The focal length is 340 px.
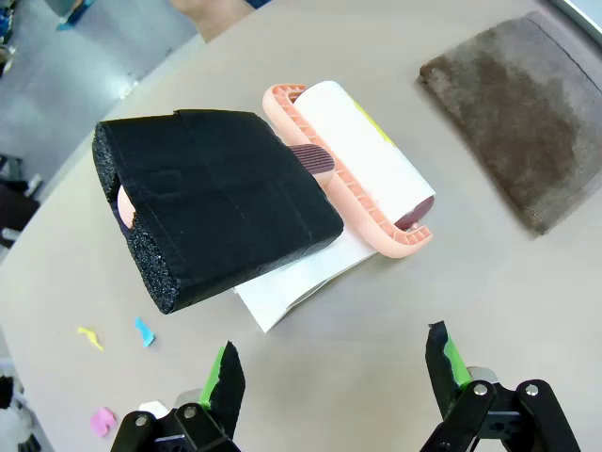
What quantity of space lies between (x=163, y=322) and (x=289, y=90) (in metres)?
0.20

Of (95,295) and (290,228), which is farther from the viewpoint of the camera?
(95,295)

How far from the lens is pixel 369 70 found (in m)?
0.27

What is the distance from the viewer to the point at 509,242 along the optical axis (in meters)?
0.22

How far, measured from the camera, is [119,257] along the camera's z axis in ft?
0.92

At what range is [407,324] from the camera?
0.23 m

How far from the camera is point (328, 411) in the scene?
0.743 feet

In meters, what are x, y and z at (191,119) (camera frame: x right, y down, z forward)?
(-0.048, -0.049, 0.140)

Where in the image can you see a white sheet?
[301, 277]

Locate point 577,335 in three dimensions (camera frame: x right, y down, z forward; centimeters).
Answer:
(21.6, 8.2, 19.6)

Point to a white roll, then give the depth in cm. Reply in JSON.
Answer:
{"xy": [352, 154], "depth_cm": 19.4}

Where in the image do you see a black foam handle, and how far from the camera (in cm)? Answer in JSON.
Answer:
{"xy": [215, 201], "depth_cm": 12.1}

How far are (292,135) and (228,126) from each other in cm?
5.6

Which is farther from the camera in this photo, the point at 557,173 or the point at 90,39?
the point at 90,39

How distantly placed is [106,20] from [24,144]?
34.51 inches

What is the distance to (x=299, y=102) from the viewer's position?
0.20 m

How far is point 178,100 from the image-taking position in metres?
0.30

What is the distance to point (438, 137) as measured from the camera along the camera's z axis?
24.4 centimetres

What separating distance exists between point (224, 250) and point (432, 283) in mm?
169

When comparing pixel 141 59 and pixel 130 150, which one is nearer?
pixel 130 150
